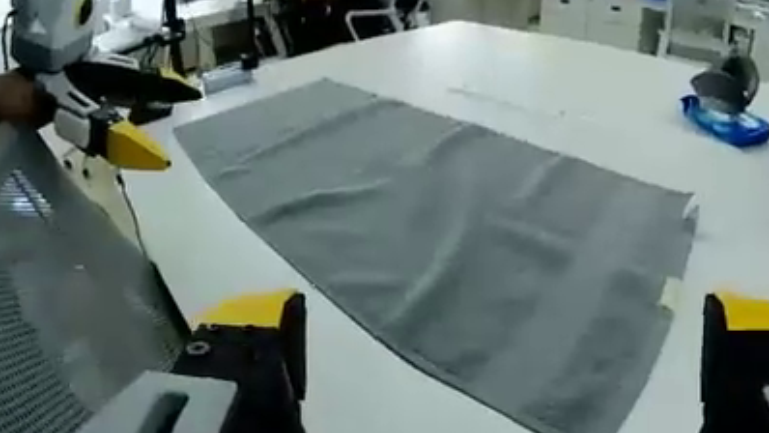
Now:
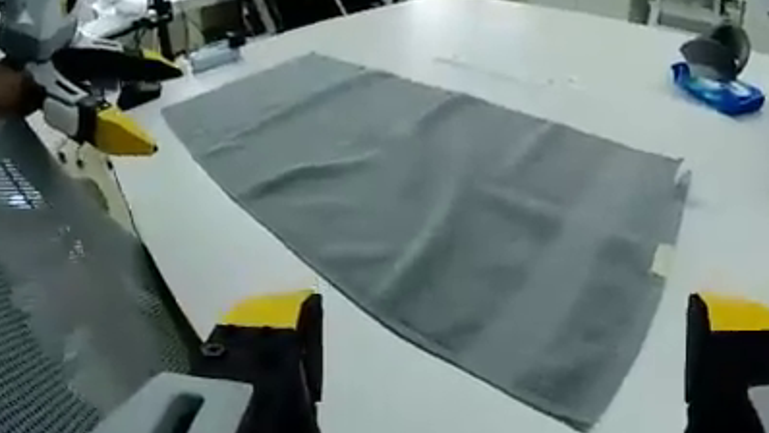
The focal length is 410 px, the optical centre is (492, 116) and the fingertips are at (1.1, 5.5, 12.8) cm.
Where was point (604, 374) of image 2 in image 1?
[610, 406]
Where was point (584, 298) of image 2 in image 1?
[591, 331]
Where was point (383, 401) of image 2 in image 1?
[392, 426]
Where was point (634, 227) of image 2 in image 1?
[643, 260]
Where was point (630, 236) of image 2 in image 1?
[639, 269]
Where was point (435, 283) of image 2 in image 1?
[446, 313]
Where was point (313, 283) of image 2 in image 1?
[323, 305]
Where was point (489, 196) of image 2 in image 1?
[501, 229]
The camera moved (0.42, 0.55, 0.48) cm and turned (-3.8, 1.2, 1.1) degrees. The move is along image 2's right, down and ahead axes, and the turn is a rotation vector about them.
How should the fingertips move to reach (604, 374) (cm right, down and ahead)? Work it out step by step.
Same point in image 1: (610, 406)
Lens distortion: too large to triangulate
Estimated depth ≈ 21.4 cm
Right of the camera ≈ 7.0 cm
Down from the camera ≈ 16.3 cm
Offset = (right, down, depth) - fingertips = (7.0, 16.3, 21.4) - (1.1, 5.5, 12.8) = (5.9, 10.8, 8.6) cm
Would closing now pinch that exact spot? no
